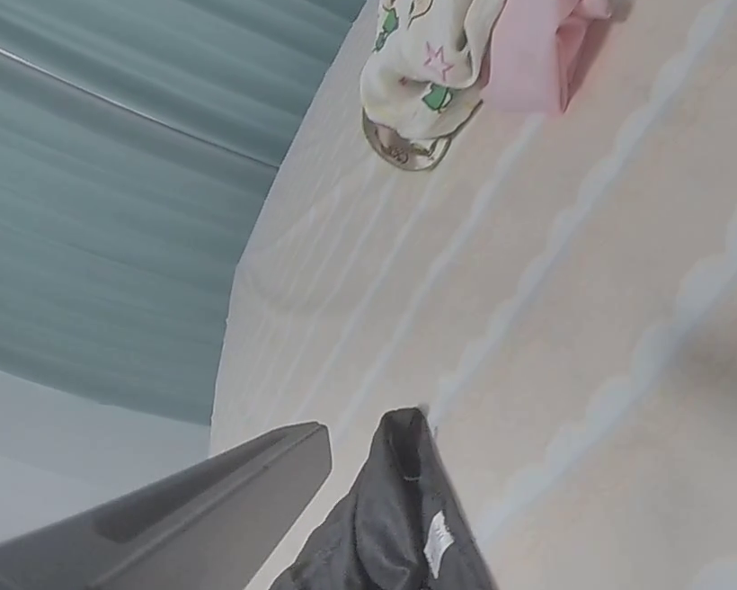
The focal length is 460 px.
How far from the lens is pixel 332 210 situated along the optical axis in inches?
24.06

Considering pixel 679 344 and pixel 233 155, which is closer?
pixel 679 344

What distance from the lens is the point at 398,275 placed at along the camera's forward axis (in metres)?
0.36

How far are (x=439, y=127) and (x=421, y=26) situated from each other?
78 millimetres

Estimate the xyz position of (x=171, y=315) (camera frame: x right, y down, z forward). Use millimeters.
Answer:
(-894, 110, 2177)

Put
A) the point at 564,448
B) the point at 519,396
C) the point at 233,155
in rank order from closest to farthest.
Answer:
the point at 564,448 → the point at 519,396 → the point at 233,155

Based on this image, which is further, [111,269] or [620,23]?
[111,269]

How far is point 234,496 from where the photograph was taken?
0.252 feet

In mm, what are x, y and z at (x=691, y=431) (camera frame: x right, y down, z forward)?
(97, 48, 124)

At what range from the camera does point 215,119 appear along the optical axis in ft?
5.32

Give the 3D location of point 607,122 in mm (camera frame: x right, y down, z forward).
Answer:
(109, -79, 187)

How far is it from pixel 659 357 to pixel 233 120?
5.644 feet

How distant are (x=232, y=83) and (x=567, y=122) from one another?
1.58 meters

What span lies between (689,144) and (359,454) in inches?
12.11

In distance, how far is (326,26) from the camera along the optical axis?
4.716 ft

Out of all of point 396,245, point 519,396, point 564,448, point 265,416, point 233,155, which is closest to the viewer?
point 564,448

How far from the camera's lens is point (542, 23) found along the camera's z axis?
19.7 cm

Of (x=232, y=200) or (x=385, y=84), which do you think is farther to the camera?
(x=232, y=200)

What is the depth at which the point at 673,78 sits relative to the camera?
5.97 inches

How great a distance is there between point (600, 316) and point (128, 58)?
5.762 feet

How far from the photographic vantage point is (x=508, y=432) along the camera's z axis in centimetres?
21.0

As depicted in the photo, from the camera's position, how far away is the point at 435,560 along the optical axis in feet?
0.77

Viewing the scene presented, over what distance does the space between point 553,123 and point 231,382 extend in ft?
3.17
